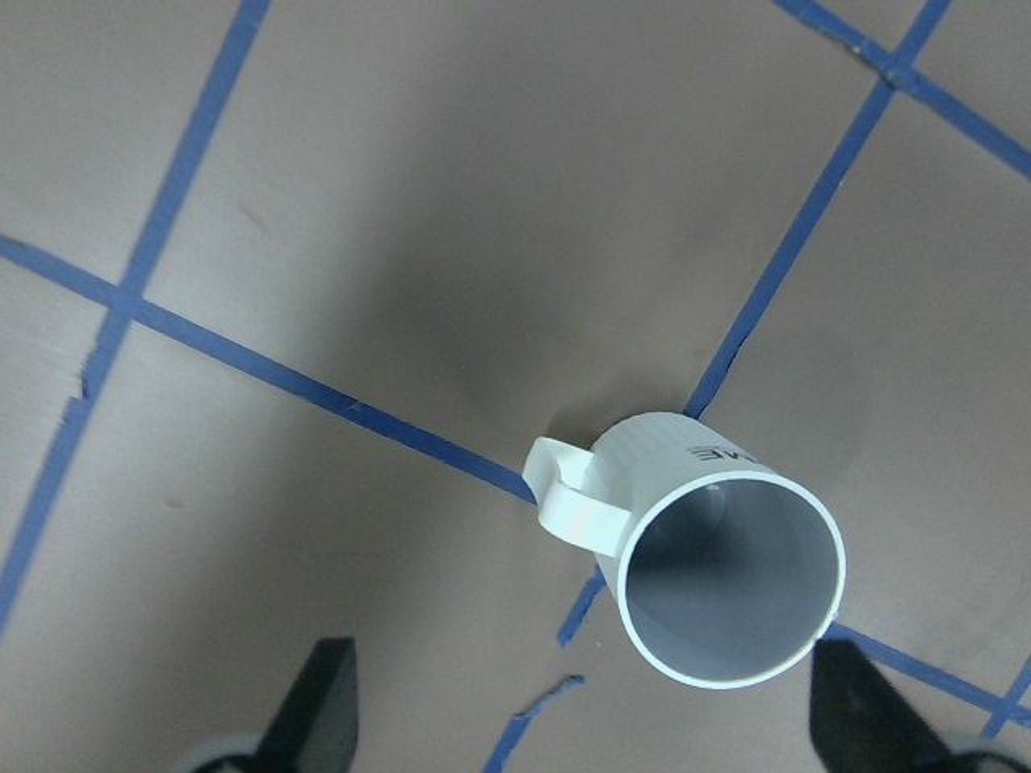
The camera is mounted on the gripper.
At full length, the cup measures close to 12.0 cm.
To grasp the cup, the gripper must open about 7.0 cm.
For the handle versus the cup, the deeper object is the cup.
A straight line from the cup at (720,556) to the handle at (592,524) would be 9.6 cm long.
